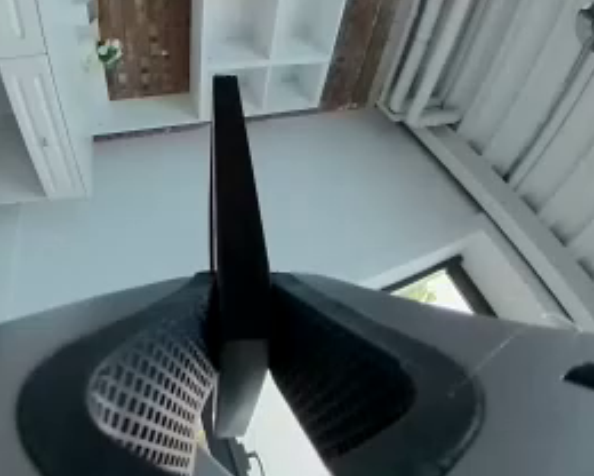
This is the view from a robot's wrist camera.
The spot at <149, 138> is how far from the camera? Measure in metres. 1.91 m
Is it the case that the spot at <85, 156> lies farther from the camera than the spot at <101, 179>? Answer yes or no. no
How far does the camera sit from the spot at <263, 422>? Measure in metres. 1.67 m
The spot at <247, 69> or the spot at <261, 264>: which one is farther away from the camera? the spot at <247, 69>
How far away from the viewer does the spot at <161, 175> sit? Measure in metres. 1.79 m
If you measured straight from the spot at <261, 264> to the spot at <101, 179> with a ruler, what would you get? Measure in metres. 1.91 m
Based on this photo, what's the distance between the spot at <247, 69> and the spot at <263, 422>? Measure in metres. 1.76 m
